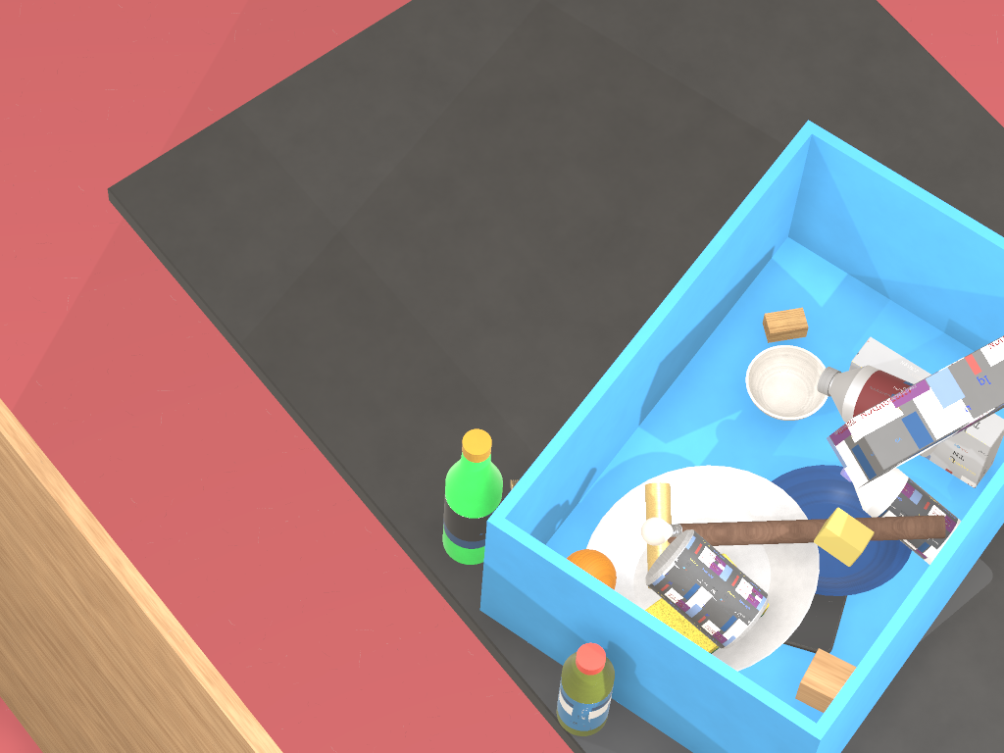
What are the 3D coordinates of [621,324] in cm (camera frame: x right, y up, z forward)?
(13.4, 5.9, 352.4)

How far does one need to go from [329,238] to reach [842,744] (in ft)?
2.716

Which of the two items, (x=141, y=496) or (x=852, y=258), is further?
(x=141, y=496)

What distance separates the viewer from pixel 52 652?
3459 mm

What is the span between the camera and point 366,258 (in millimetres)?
3552

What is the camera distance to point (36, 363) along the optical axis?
13.747 feet

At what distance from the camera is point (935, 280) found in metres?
3.461

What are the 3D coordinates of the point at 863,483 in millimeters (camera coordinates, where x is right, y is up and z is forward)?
(373, -111, 3234)

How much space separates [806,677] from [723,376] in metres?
0.389

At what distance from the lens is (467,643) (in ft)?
13.190

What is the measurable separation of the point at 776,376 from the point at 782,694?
0.380m

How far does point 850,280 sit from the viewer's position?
355.9 centimetres

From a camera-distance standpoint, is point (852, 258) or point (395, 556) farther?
point (395, 556)

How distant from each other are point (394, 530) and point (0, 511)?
432 millimetres

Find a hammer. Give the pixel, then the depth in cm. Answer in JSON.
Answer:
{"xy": [781, 527], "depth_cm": 329.3}

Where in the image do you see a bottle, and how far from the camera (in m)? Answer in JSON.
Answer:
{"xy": [585, 690], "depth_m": 3.190}

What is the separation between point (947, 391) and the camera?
3.226 meters

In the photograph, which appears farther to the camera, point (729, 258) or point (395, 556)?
point (395, 556)

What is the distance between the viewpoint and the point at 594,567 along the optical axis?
3.283 meters
